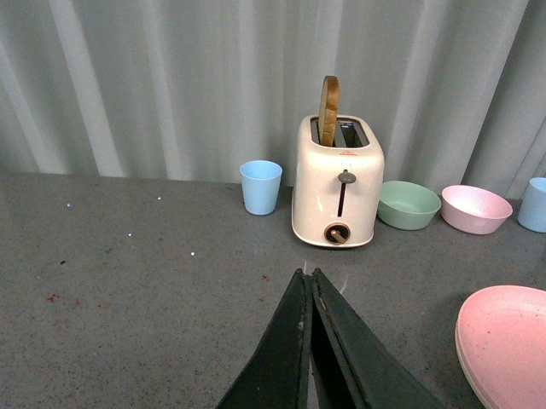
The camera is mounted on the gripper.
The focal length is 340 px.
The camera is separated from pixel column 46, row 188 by 71.0 centimeters.
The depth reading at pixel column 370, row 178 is 48.6 centimeters.
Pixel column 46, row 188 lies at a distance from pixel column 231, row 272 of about 48.1 centimeters.
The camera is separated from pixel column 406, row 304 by 46.5 centimeters.
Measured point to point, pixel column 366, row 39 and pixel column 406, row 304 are 46.1 centimeters apart.
